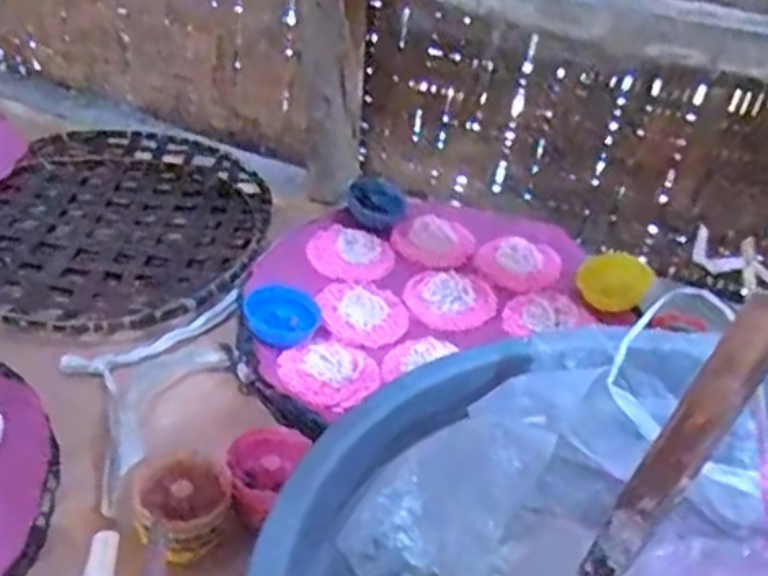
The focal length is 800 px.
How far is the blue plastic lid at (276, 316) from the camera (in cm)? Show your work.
Edge pixels: (242, 316), (321, 316)
Physical span: about 6.4 cm
Apparent span = 321 - 242 = 79 px
Depth = focal length * physical span / apparent span = 800 * 6.4 / 79 = 64.8 cm
